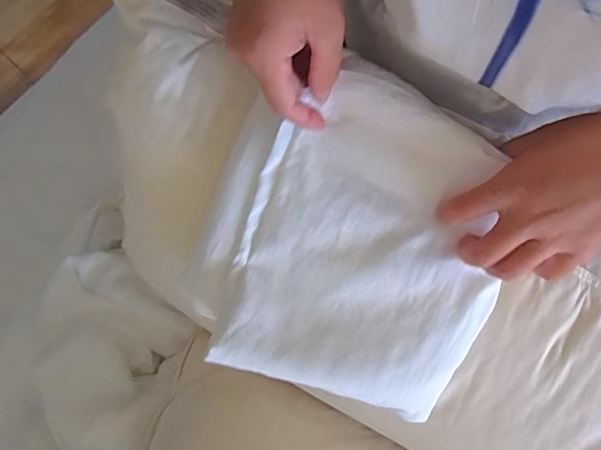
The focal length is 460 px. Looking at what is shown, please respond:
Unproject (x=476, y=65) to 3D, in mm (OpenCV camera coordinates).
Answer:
(90, -82, 233)

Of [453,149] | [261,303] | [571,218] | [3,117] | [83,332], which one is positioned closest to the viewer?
[571,218]

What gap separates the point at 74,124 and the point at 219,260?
521 millimetres

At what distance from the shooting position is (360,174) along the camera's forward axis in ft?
1.110

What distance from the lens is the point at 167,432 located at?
47.1 cm

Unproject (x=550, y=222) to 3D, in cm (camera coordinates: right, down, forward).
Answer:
(14.8, -0.2, 26.7)

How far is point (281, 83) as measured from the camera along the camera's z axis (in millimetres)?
286

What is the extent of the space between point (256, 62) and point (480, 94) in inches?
5.87

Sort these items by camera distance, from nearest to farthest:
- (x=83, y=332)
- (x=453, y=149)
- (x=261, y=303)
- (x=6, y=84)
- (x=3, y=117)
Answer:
(x=453, y=149), (x=261, y=303), (x=83, y=332), (x=3, y=117), (x=6, y=84)

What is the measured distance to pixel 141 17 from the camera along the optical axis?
1.185 feet

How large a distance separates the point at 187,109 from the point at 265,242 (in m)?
0.122

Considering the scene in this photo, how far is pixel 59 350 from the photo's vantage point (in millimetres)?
558

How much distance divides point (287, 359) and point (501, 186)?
0.186 meters

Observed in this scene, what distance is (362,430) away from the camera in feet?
1.660

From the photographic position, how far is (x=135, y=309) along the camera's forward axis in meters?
0.594

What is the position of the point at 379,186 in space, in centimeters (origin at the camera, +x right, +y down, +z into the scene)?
(5.8, -2.9, 33.7)

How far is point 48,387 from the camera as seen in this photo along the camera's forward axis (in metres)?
0.554

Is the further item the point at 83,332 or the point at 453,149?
the point at 83,332

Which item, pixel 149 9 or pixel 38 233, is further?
pixel 38 233

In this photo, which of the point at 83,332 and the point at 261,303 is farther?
the point at 83,332

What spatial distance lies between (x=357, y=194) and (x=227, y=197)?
0.097 metres

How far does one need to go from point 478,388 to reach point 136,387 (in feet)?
1.330

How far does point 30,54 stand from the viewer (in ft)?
4.497
